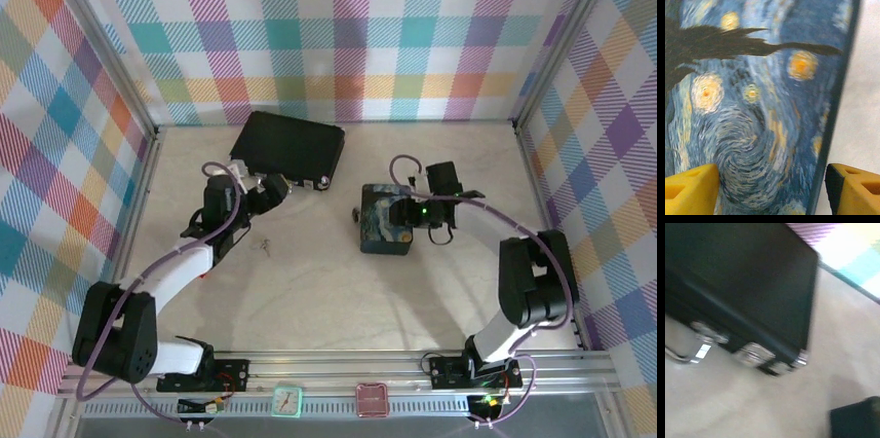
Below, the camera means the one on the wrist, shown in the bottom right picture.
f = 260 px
The gripper tips — how far from the black briefcase at (701,264)? [centimeters] Roughly is fine. Reply in plain English. Distance from the fingertips to the black briefcase at (701,264): 19 cm.
